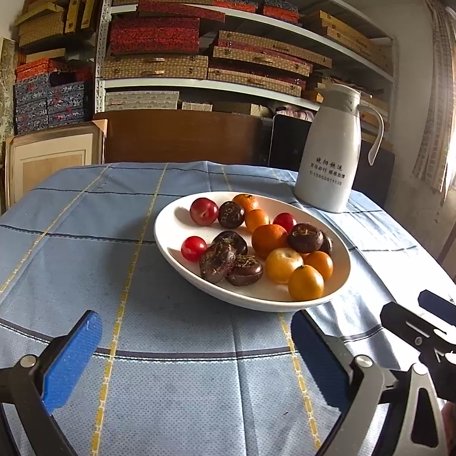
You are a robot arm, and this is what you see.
Which is closer to where the photo was taken from, the white thermos jug or the red apple at <204, 210>?
Options: the red apple | the white thermos jug
the red apple
Determine the physical width of the red apple at <204, 210>.
Options: 0.4 inches | 1.6 inches | 3.2 inches | 0.8 inches
1.6 inches
What depth would a depth sensor at the camera report for the white plate?
Options: 8.2 inches | 18.0 inches | 12.2 inches
12.2 inches
